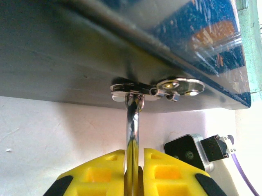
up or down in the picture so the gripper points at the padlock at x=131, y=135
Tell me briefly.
Move up in the image.

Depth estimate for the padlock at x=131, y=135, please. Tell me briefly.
Estimated at 73 mm.

